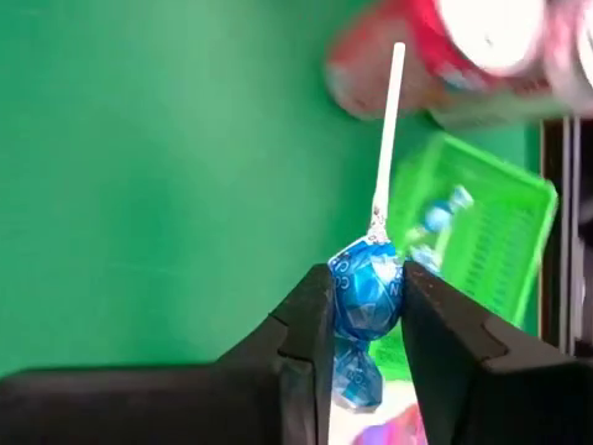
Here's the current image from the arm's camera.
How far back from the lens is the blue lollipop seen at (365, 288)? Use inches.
approx. 3.7 in

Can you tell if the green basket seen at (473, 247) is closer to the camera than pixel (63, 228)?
no

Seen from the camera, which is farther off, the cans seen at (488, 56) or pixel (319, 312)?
the cans seen at (488, 56)

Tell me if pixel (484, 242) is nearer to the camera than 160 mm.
no

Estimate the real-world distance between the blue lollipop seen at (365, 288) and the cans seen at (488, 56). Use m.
approx. 0.132 m

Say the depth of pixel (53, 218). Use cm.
approx. 23.2 cm

